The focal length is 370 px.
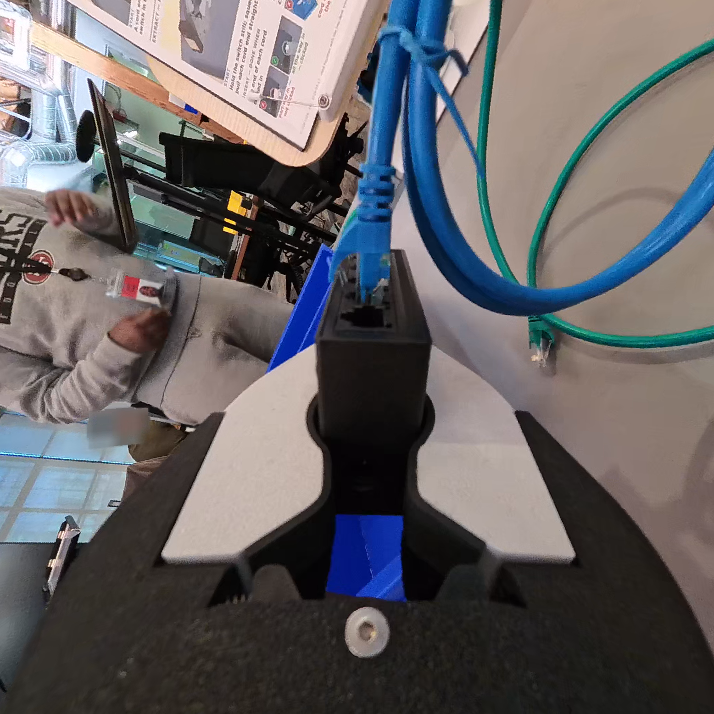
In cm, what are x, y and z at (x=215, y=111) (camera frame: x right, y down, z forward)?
(-15.9, -28.0, 44.6)

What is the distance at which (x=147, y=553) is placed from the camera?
62mm

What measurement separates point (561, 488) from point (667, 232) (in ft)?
0.317

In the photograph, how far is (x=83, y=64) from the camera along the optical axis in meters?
3.883

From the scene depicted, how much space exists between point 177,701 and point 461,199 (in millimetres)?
399

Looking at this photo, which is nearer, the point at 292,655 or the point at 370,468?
the point at 292,655

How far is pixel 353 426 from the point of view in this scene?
0.084 metres

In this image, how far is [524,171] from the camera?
0.979 ft

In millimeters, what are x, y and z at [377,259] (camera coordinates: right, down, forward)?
(5, -23, 87)

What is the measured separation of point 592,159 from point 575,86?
0.074 m

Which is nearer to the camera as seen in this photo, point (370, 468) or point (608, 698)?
point (608, 698)

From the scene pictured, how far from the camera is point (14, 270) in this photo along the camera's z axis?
2.750 feet

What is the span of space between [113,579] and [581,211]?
29.3 centimetres

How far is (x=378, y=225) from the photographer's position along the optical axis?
8.5 cm

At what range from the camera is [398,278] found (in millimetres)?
103

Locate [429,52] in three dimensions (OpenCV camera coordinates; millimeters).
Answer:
(14, -58, 73)

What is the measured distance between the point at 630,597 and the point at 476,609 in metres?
0.025

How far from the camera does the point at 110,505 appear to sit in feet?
13.995

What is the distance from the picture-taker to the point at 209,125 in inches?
153.99

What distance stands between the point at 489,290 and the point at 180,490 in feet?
0.298
